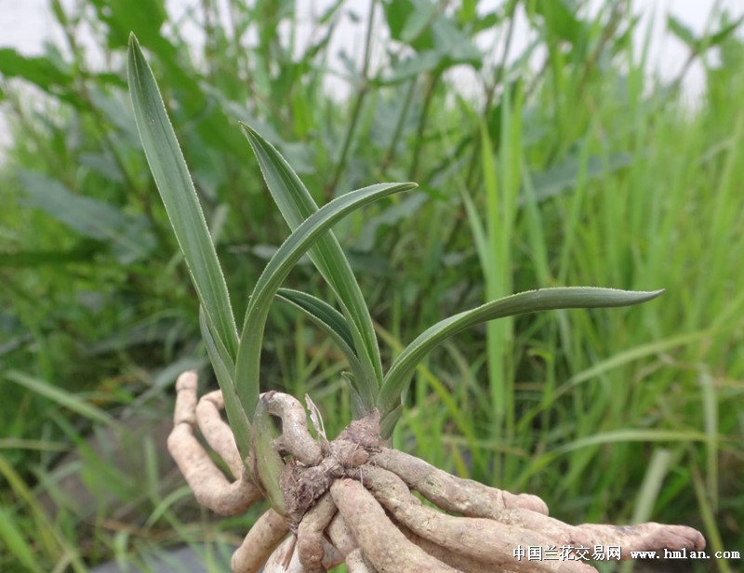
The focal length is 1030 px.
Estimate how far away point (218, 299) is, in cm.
30.2
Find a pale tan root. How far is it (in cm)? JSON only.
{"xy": [456, 489], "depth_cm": 27.9}
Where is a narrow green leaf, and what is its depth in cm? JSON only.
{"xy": [180, 196], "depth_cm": 30.2}
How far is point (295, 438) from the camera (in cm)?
29.1
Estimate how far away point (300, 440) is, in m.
0.291
